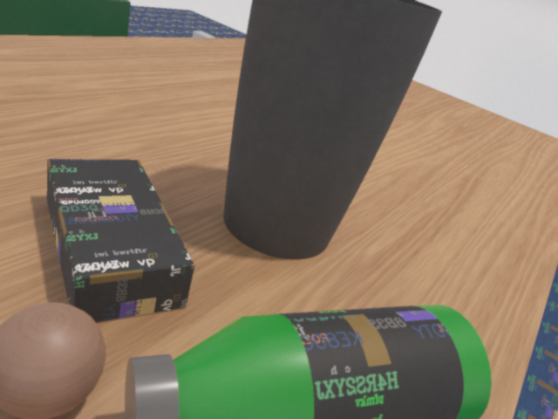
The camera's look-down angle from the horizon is 29°.
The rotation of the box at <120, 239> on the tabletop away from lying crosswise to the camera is 62°.
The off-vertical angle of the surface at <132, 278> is 0°.
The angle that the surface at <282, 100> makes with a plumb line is 4°.
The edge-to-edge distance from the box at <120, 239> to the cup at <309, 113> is 5 centimetres.
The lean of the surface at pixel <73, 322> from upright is 67°.
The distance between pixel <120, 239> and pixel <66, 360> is 8 centimetres.
